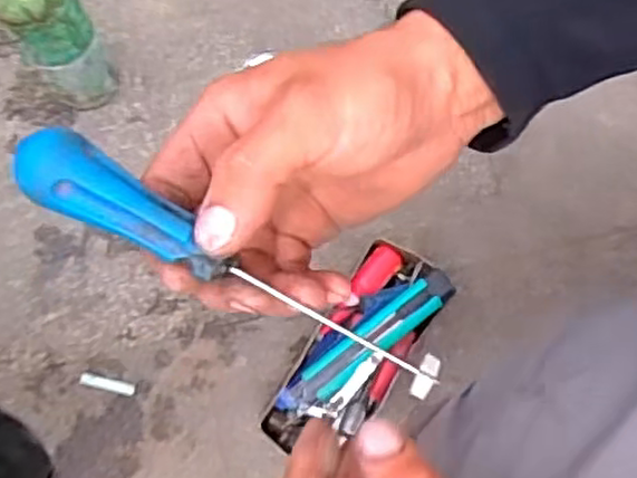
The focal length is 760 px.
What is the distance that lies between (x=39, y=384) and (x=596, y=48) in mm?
533

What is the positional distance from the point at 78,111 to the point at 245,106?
0.468 m

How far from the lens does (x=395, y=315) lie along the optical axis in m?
0.618

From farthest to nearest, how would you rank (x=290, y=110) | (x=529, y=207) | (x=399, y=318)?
(x=529, y=207) → (x=399, y=318) → (x=290, y=110)

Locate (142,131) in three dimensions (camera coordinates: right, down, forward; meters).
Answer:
(-0.164, -0.100, 0.709)

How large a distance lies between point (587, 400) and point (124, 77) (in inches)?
20.83

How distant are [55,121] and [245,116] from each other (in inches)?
18.81

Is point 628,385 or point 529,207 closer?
point 628,385

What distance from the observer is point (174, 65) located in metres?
0.720

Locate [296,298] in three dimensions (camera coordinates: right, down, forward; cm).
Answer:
(-0.8, 2.2, 28.5)

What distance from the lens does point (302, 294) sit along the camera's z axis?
0.938 feet

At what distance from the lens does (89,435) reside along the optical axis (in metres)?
0.649

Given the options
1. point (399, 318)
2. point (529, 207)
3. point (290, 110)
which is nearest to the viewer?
point (290, 110)

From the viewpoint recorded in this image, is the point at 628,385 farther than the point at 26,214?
No

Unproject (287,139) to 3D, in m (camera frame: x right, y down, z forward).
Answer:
(-0.011, -0.034, 0.258)

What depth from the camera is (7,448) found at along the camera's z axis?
359 millimetres

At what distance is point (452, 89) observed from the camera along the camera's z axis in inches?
11.60

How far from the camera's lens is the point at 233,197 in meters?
0.258

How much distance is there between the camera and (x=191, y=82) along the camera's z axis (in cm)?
71.7

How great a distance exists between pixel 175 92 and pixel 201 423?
12.02 inches

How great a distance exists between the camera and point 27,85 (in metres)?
0.708

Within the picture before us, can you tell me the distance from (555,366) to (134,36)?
52.7 cm

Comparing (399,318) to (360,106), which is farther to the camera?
(399,318)
